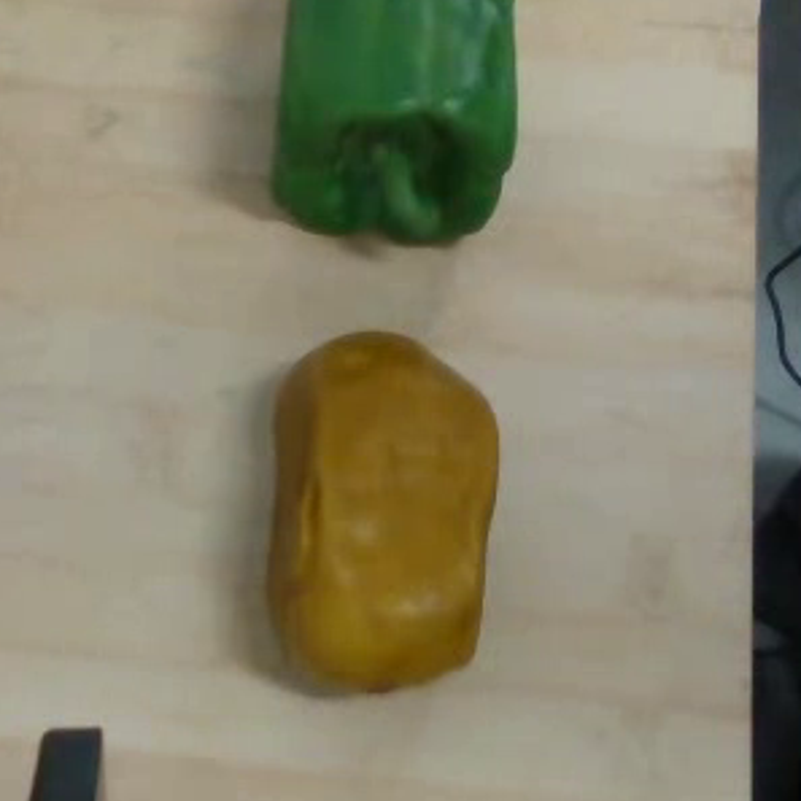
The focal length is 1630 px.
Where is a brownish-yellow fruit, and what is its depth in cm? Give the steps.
Location: (384, 435)
Edges: (375, 690), (391, 334)
Apparent size = √((391 − 375)² + (690 − 334)²) = 356 px
True size ≈ 8.6 cm
Distance from the camera = focal length × true size ÷ apparent size = 1630 × 8.6 ÷ 356 = 39.4 cm
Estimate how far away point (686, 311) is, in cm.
44.2
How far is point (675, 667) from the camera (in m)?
0.414
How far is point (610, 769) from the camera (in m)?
0.405
